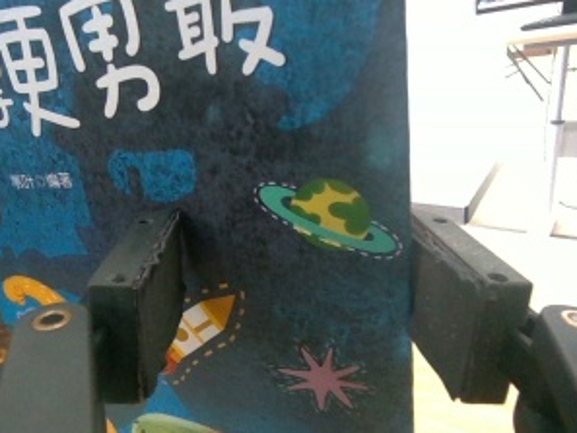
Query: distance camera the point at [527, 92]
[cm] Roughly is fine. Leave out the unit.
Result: 197
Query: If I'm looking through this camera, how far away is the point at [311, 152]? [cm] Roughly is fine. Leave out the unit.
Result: 9
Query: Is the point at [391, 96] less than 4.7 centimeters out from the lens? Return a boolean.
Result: False
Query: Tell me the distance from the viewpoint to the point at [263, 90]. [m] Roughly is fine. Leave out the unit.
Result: 0.10
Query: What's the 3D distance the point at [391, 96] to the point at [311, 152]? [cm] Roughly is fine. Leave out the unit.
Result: 2
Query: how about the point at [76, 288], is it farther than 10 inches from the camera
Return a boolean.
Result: False
